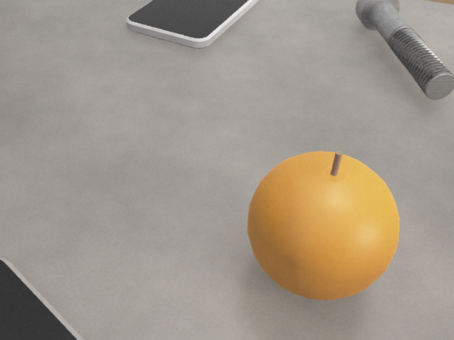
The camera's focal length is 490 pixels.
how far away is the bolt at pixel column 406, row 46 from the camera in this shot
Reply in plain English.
Depth: 0.329 m.
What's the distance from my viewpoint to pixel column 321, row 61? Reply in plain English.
Around 0.353 m.
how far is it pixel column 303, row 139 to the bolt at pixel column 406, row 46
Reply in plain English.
Around 0.112 m, point to point.
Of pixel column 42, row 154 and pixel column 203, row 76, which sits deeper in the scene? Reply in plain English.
Pixel column 203, row 76 lies farther out.
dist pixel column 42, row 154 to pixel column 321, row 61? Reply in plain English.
About 0.204 m.
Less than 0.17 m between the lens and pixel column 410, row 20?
No.
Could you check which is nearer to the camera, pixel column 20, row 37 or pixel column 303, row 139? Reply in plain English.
Pixel column 303, row 139 is closer to the camera.
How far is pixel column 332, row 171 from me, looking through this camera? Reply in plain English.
The depth is 0.177 m.
